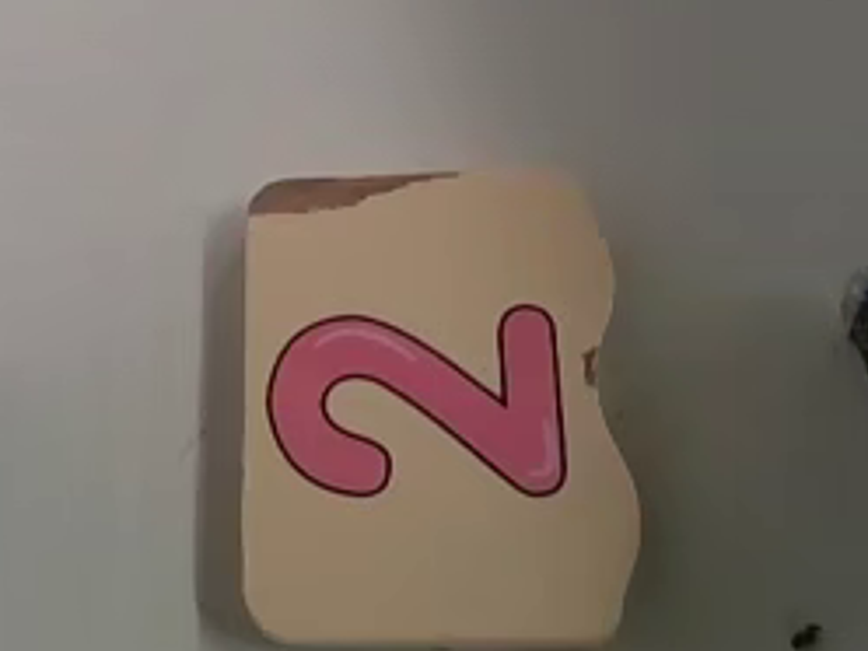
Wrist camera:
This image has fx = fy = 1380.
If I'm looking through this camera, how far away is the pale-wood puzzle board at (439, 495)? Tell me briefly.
Close to 3.9 in.
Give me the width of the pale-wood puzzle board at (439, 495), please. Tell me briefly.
Looks like 1.0 in.
